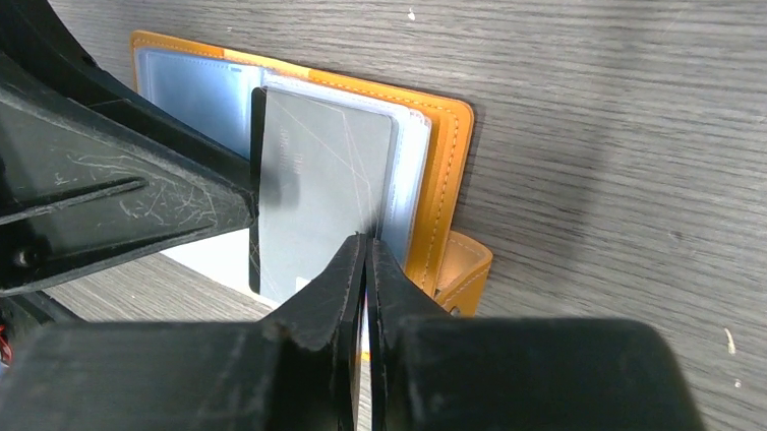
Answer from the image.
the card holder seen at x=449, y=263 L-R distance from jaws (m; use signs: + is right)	0.028
